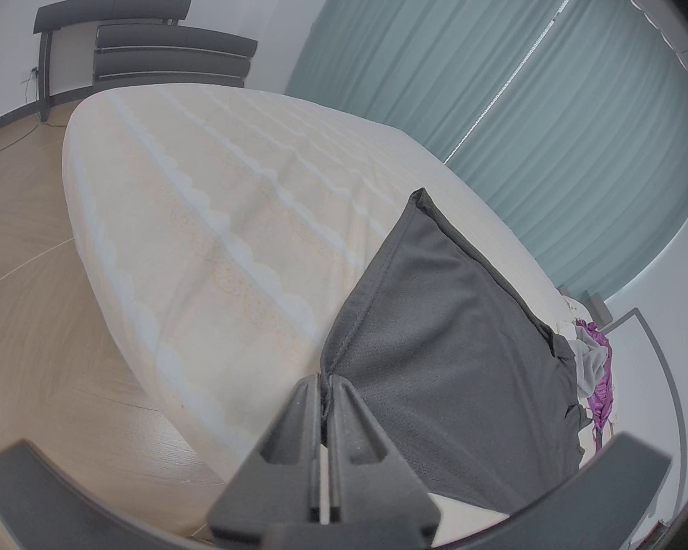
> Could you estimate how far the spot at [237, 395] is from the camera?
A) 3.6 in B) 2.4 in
A
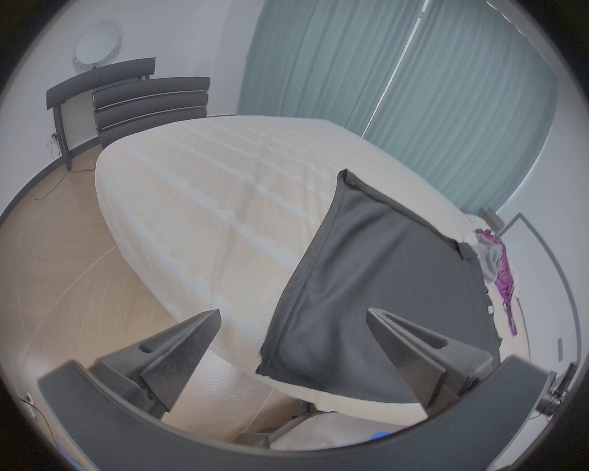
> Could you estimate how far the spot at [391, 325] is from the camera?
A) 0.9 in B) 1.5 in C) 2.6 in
C
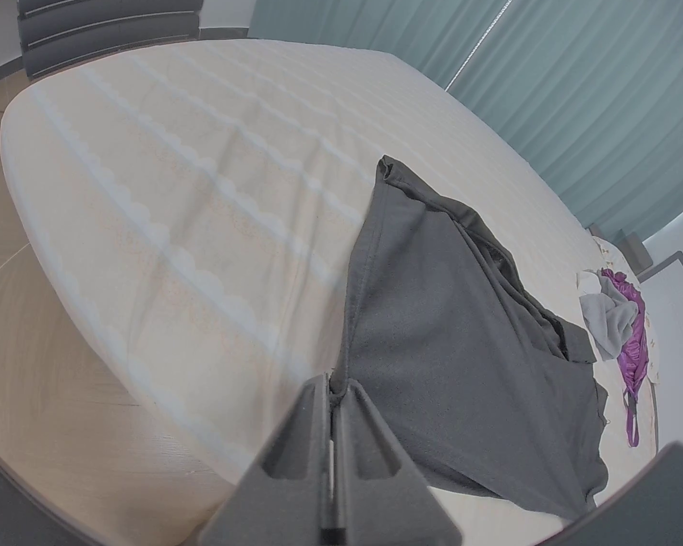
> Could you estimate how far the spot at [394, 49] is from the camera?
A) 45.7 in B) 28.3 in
A
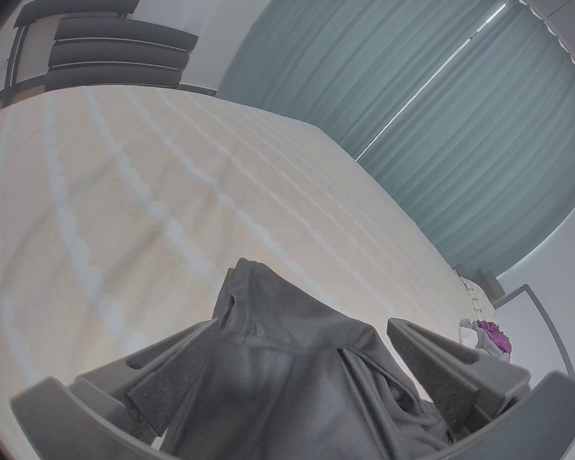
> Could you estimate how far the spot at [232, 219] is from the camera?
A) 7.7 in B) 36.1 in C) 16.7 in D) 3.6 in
A
